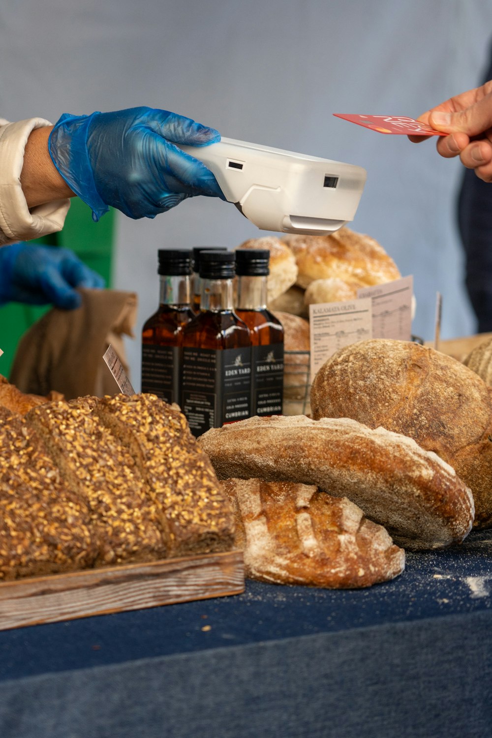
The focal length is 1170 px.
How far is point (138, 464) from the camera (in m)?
0.875
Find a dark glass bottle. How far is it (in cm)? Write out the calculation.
Location: (216, 351)
Edges: (215, 426), (218, 251)
Size in the image = √((218 − 215)² + (426 − 251)²) = 175 px
True size ≈ 16.5 cm
Depth = focal length × true size ÷ size in the image = 1170 × 16.5 ÷ 175 = 110.3 cm
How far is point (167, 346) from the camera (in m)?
1.139
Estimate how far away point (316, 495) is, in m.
0.931
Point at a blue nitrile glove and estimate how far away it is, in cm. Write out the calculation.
Location: (132, 159)
Edges: (49, 152), (210, 171)
Size in the image = √((210 − 49)² + (171 − 152)²) = 162 px
True size ≈ 14.6 cm
Depth = focal length × true size ÷ size in the image = 1170 × 14.6 ÷ 162 = 105.4 cm
